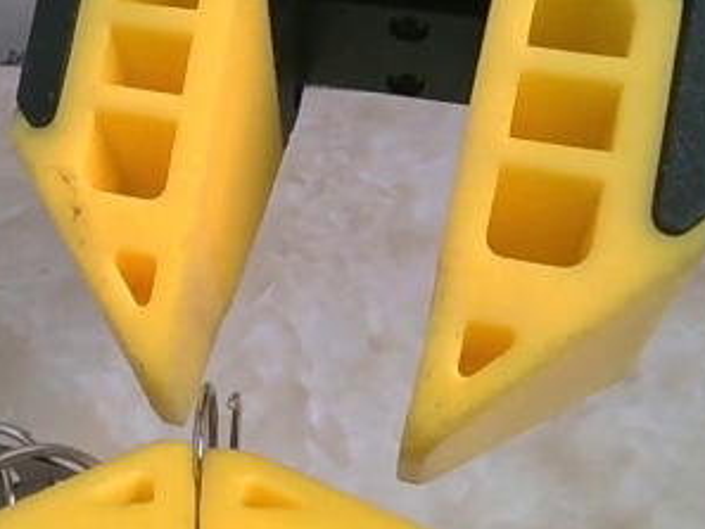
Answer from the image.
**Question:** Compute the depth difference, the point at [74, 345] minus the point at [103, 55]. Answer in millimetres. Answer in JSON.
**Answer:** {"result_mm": 357}

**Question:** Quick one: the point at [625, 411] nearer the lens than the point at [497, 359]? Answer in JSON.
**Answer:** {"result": false}

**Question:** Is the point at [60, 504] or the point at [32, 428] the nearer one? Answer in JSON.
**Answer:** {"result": "point at [60, 504]"}

